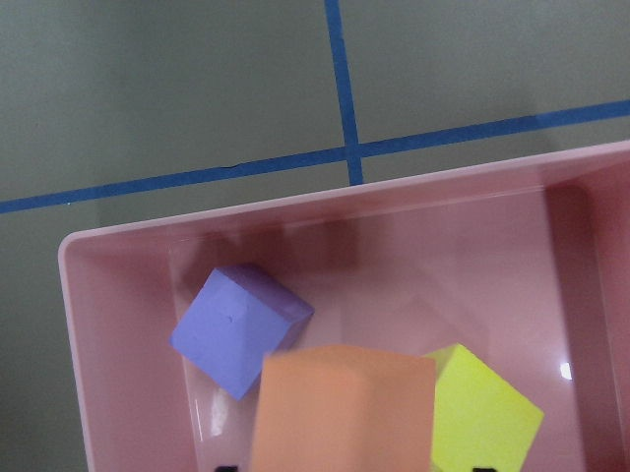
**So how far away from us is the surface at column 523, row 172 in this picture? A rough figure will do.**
23 centimetres

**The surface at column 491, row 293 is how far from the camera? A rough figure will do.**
31 centimetres

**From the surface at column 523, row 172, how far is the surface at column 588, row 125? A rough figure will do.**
10 centimetres

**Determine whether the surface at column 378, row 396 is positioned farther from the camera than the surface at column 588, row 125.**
No

